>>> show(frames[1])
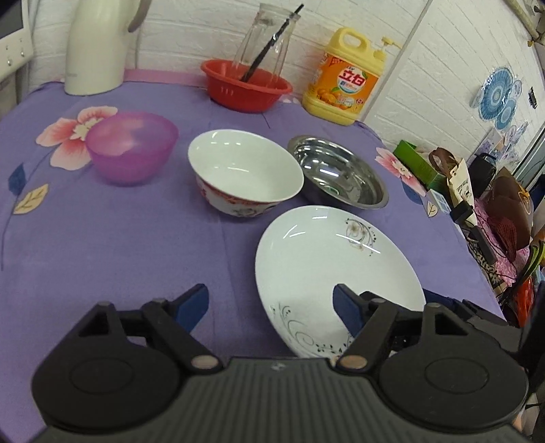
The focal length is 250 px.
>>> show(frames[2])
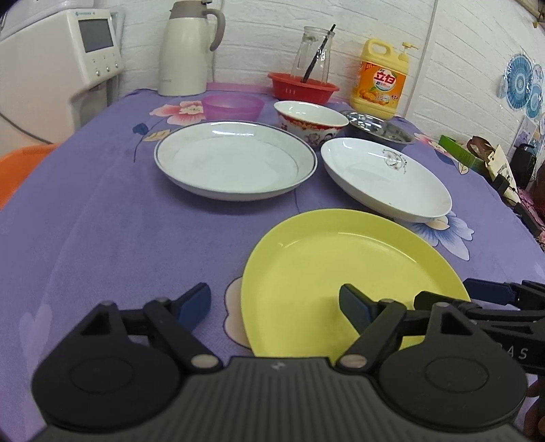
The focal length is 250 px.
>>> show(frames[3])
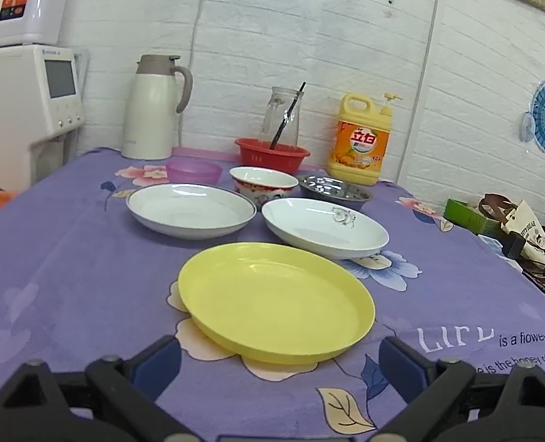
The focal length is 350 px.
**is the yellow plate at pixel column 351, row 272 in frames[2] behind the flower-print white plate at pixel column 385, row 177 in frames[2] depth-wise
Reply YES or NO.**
NO.

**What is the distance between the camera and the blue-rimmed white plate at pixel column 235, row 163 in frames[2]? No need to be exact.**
0.28 metres.

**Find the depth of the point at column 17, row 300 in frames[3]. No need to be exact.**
0.25 metres.

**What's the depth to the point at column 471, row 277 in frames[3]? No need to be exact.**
0.47 metres.

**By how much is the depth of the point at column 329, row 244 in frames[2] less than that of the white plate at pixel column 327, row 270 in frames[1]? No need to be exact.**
0.04 metres.

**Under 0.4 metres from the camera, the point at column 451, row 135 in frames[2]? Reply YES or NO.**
NO.

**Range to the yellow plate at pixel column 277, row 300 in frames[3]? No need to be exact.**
0.33 metres.

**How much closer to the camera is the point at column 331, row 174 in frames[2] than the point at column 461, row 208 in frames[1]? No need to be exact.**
0.35 metres.

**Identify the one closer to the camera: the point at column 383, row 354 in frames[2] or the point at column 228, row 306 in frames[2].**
The point at column 383, row 354 in frames[2].

